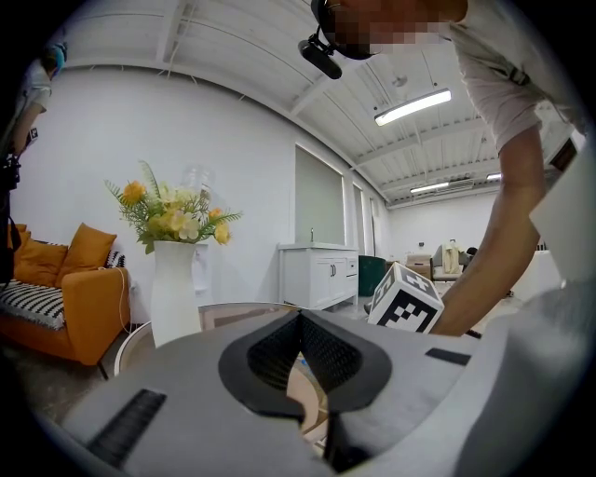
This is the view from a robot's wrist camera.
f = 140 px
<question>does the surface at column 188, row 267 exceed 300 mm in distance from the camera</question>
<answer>nope</answer>
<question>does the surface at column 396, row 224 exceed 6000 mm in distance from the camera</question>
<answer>nope</answer>
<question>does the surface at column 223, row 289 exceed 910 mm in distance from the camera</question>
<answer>yep</answer>
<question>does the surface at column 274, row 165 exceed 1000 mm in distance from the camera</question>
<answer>yep</answer>
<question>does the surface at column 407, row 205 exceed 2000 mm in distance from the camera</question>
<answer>yep</answer>
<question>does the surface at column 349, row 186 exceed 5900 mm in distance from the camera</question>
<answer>nope</answer>
